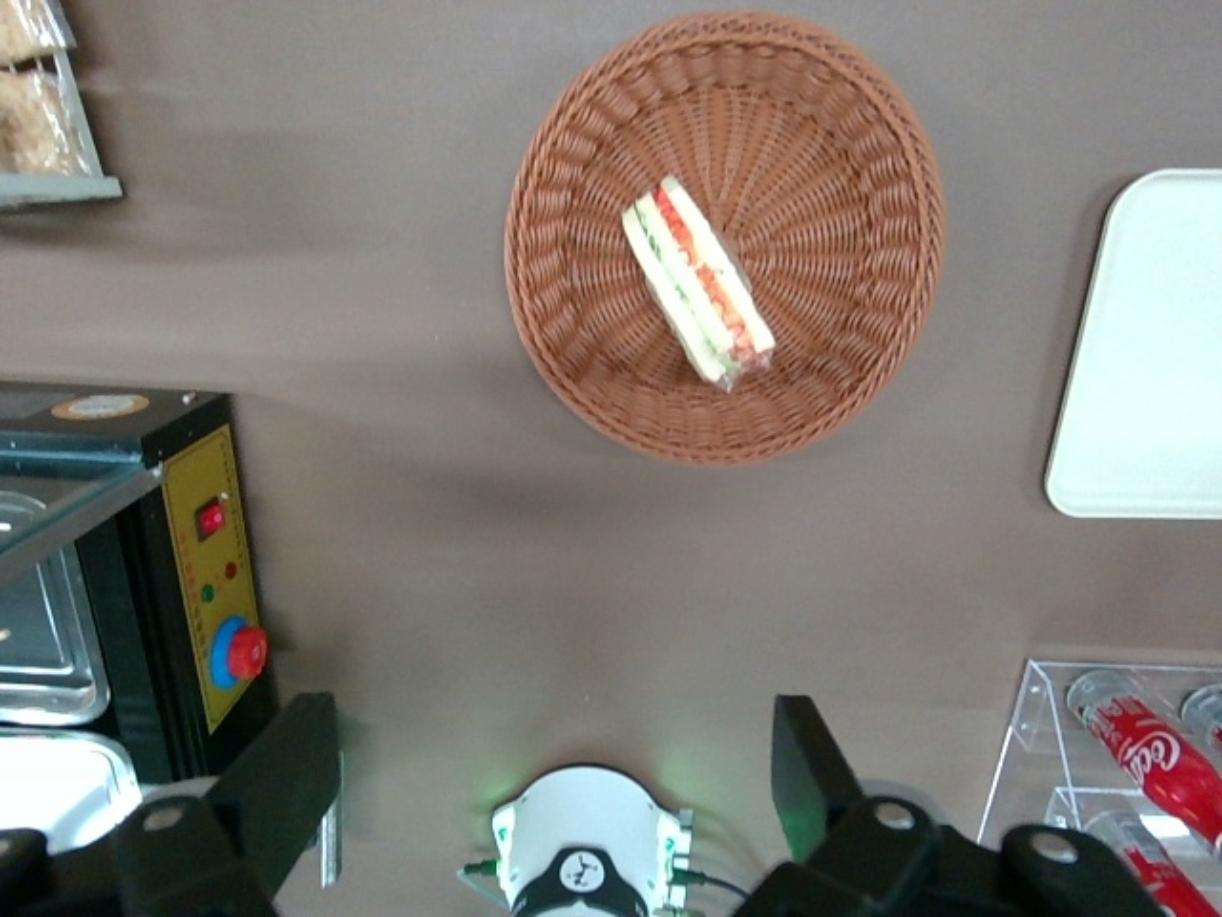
Would the sandwich at pixel [697, 281] make it through a 8 centimetres-wide passage? Yes
For the yellow panel at pixel [203, 593] and the sandwich at pixel [697, 281], which is farther from the camera? The yellow panel is the farther one.
